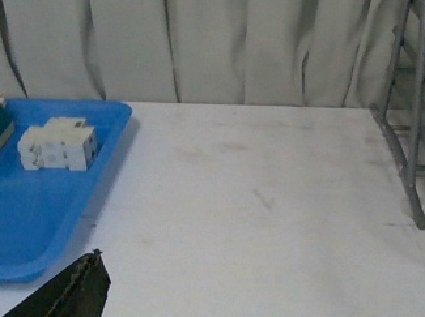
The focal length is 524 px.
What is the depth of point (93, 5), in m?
0.643
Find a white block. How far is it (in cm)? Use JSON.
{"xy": [55, 144], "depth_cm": 56.6}
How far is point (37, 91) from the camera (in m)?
0.724
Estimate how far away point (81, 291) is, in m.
0.088
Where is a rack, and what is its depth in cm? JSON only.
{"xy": [420, 88], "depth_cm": 51.4}
